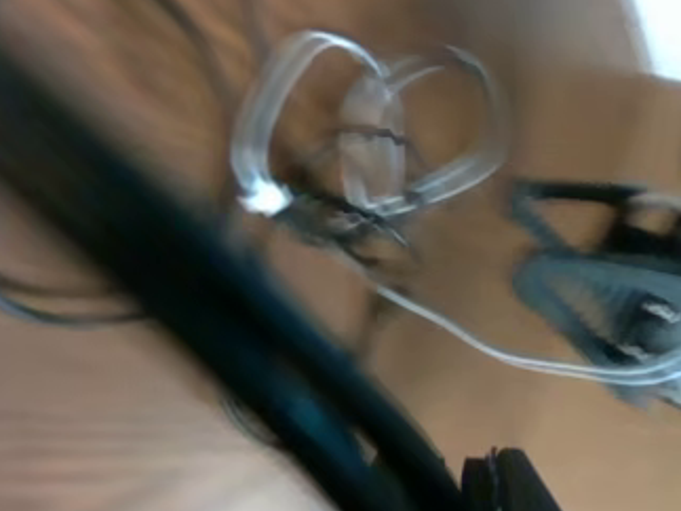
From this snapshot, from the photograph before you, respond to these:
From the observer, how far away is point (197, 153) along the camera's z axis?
32.8cm

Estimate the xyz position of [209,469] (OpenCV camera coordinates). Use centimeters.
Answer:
(-7.2, 12.2, 41.1)

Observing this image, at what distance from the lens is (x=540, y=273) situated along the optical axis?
0.927ft

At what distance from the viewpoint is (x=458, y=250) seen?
60.1 centimetres

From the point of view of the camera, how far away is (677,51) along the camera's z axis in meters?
0.89

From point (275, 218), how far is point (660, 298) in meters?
0.21

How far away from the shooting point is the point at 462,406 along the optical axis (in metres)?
0.74

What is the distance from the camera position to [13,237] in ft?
0.89

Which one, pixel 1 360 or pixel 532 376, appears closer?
pixel 1 360

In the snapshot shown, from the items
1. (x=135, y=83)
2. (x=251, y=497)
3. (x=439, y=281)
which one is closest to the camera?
(x=135, y=83)

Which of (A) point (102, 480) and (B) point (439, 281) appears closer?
(A) point (102, 480)

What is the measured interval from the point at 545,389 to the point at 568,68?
20.36 inches

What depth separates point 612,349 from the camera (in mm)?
280

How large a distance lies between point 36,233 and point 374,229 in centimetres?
23.8

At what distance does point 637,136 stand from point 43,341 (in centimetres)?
91.4

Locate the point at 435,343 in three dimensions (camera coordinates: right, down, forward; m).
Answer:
(0.088, 0.079, 0.619)

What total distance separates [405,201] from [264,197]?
0.491 ft

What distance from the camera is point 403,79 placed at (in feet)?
1.45

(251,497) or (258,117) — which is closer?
(258,117)

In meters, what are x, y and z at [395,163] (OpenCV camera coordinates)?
(0.039, -0.063, 0.468)

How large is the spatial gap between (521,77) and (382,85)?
0.735 feet

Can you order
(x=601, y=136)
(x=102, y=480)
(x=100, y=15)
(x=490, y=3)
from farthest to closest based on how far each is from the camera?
(x=601, y=136), (x=490, y=3), (x=102, y=480), (x=100, y=15)

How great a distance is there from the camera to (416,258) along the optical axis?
53.9 cm
